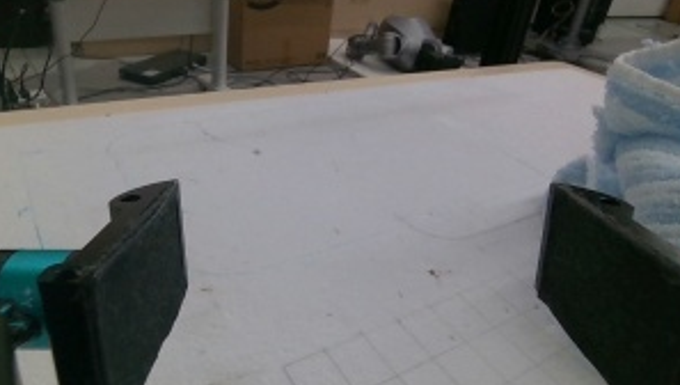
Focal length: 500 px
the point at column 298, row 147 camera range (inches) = 14.5
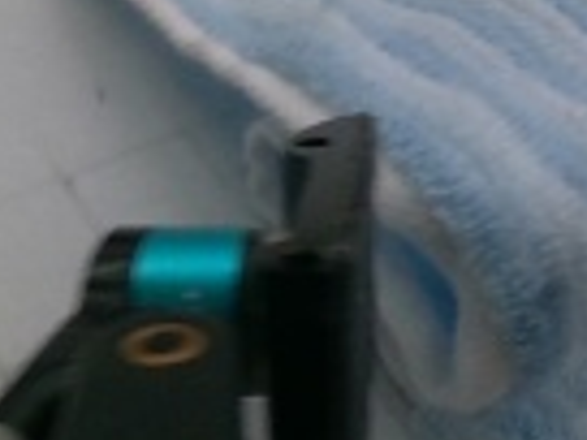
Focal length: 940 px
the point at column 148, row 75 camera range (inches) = 6.1
